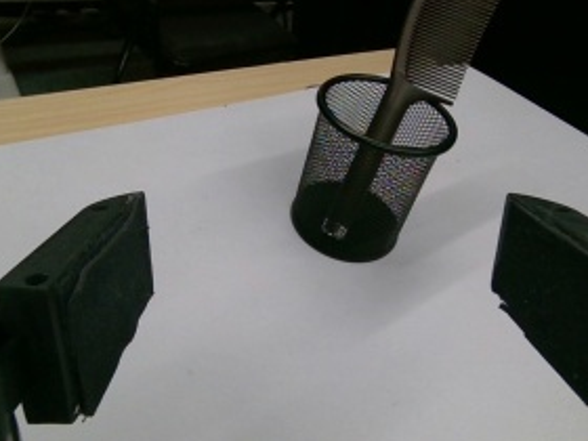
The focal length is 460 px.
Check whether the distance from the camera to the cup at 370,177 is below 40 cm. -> yes
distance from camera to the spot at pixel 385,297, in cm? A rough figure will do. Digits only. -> 30
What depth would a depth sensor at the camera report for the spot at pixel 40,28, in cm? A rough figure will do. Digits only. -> 183
